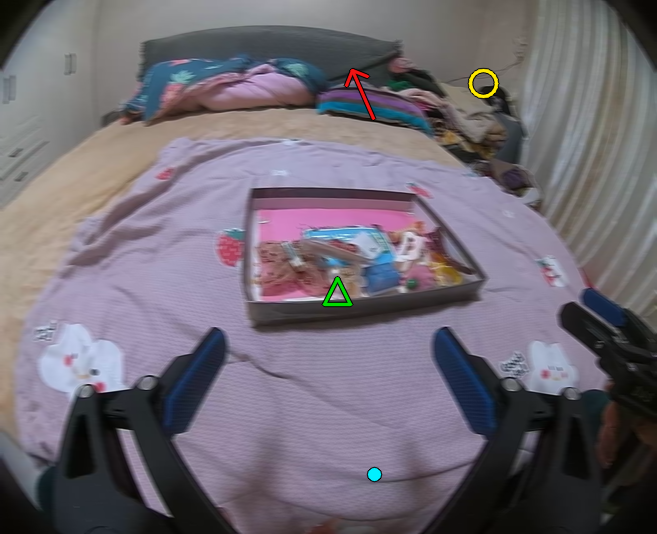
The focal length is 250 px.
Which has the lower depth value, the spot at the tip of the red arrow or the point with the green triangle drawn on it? point with the green triangle drawn on it
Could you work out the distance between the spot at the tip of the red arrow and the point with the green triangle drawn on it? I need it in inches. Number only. 80.3
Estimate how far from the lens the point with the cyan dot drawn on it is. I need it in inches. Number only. 5.9
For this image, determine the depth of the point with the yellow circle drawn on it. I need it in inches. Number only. 60.6
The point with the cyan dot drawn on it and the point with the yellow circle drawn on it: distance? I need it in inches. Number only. 104.2
